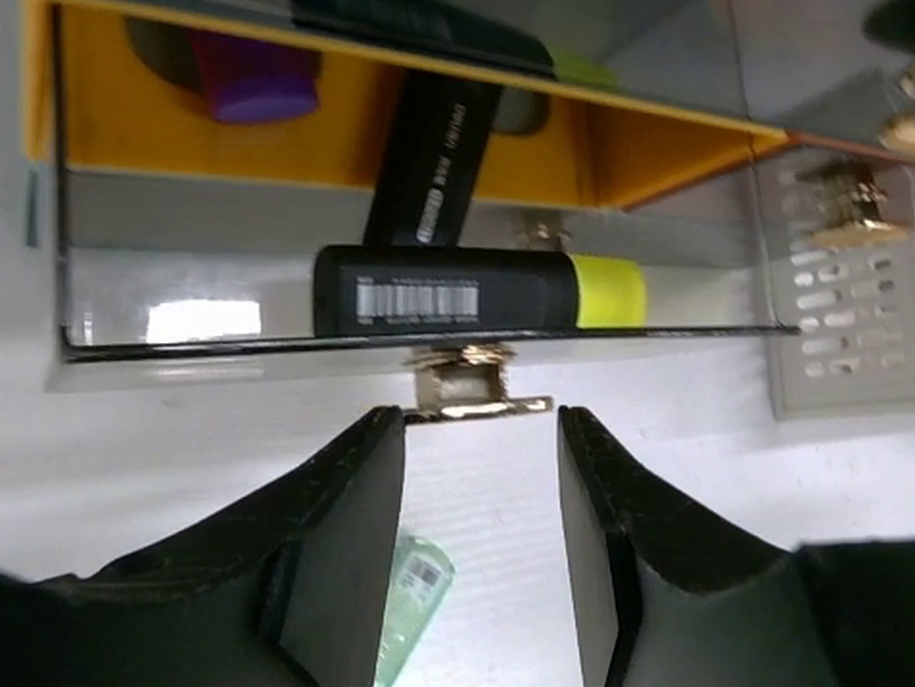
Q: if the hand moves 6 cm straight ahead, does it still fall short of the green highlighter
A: Nope
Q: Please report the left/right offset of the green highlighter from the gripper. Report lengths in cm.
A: 2.3 cm left
